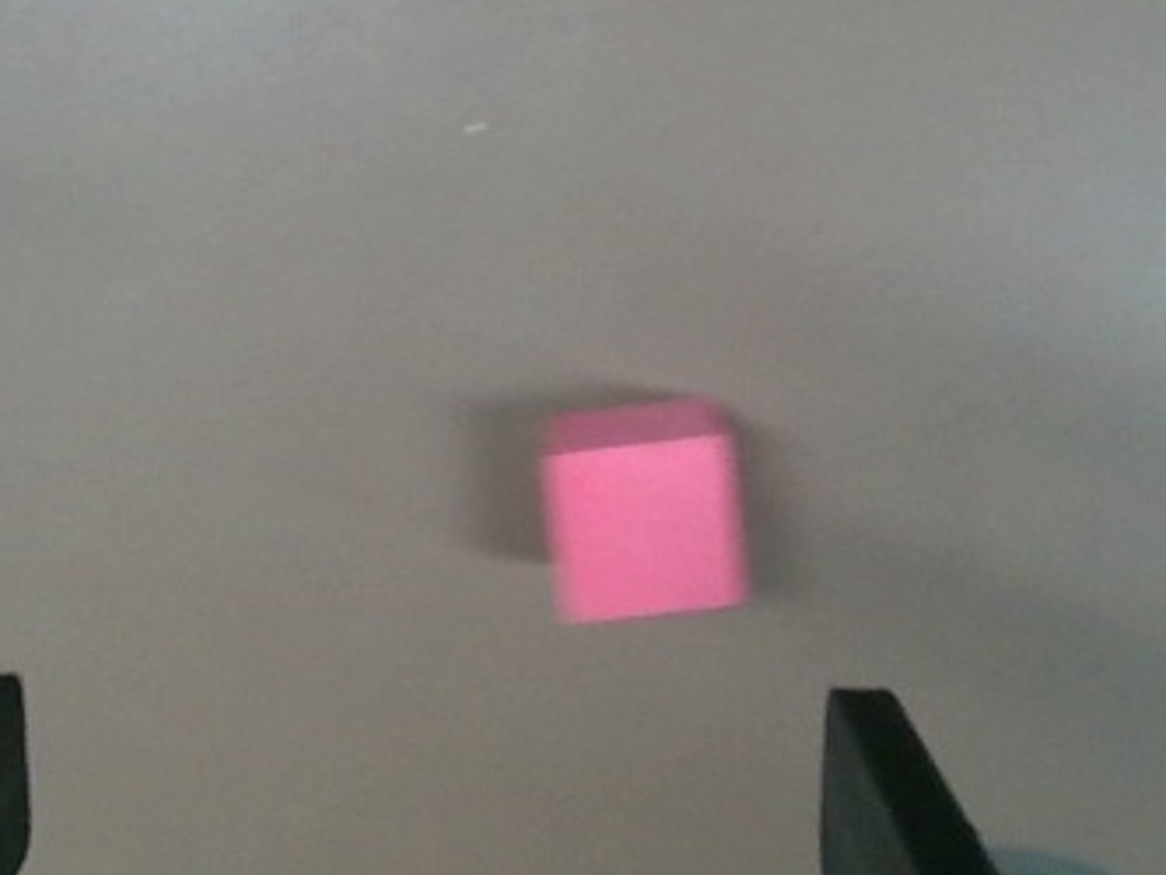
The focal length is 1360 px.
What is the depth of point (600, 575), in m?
0.458
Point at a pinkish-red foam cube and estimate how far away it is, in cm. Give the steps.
Location: (646, 505)
Edges: (547, 521), (735, 500)
Apparent size = sqrt((735 - 547)^2 + (521 - 500)^2) = 189 px
True size ≈ 6.3 cm
Depth = focal length * true size / apparent size = 1360 * 6.3 / 189 = 45.3 cm
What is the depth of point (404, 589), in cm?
52.3
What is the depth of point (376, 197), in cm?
50.9
